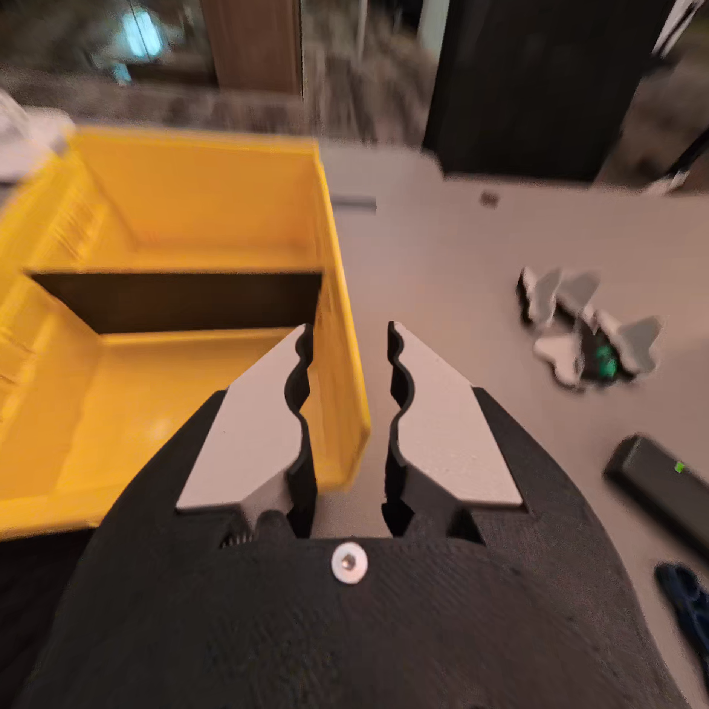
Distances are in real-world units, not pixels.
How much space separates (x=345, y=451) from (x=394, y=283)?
22.6 cm

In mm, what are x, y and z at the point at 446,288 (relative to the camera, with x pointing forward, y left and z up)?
(371, -113, 81)

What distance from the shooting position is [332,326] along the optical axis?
21.7 centimetres

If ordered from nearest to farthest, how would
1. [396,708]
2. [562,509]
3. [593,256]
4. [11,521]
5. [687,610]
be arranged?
[396,708] < [562,509] < [11,521] < [687,610] < [593,256]

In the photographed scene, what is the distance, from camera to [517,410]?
31.2cm

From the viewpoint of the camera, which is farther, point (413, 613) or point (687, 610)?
point (687, 610)

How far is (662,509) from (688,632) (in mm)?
83

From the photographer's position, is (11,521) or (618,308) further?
(618,308)

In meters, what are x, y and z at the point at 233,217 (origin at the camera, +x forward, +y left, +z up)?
(0.326, 0.131, 0.148)

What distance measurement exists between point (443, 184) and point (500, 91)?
11.38 inches

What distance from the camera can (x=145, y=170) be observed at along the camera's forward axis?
278mm

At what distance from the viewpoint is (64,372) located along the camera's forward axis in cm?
22.0

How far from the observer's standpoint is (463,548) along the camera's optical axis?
5.3 centimetres

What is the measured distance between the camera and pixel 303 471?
7.4cm

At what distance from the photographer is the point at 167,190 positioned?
0.967ft

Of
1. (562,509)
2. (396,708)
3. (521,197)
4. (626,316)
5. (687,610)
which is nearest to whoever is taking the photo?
(396,708)

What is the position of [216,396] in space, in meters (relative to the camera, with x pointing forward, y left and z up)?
(0.093, 0.042, -0.013)

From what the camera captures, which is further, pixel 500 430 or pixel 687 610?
pixel 687 610

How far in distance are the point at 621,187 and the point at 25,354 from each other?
3.03 metres

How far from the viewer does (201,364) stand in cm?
26.5

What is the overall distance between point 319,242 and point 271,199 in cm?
9.9

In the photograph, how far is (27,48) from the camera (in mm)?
2260
